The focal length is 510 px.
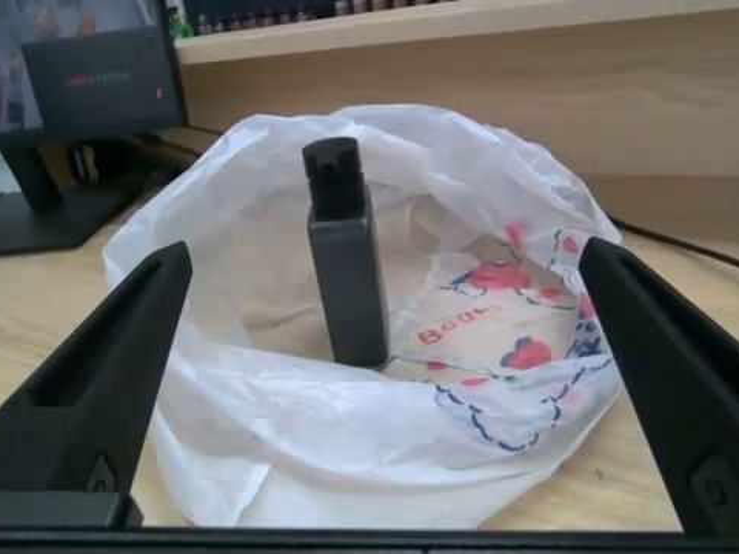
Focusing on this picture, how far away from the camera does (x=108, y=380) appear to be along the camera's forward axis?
79 millimetres

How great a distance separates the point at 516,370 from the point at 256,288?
0.600ft

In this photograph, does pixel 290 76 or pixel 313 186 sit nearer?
pixel 313 186

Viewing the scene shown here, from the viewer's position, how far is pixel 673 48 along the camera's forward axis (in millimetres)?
447

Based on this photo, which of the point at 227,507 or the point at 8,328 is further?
the point at 8,328

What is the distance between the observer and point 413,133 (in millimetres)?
384

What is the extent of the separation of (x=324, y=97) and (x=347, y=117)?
0.25 m

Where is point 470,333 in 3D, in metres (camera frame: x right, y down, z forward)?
(0.065, 0.037, 0.334)

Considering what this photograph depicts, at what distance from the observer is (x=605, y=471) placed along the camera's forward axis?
237mm

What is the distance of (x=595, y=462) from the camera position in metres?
0.24

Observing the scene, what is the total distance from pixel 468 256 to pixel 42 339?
1.134 ft

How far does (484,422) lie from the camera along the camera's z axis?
0.778ft

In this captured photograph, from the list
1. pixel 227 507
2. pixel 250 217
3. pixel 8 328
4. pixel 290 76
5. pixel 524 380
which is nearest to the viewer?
pixel 227 507

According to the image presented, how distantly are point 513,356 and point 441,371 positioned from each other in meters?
0.04

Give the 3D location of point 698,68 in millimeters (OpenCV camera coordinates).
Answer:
(284, -181, 448)

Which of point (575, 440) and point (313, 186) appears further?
point (313, 186)

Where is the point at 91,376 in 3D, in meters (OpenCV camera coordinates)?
(-0.047, 0.017, 0.085)

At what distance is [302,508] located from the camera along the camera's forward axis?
213 mm

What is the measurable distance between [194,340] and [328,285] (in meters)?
0.08

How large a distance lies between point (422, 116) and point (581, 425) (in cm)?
24.9

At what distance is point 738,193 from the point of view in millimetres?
455

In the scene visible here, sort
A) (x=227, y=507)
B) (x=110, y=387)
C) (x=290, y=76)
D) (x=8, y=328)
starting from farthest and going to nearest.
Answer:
(x=290, y=76)
(x=8, y=328)
(x=227, y=507)
(x=110, y=387)

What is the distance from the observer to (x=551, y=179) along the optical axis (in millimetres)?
367
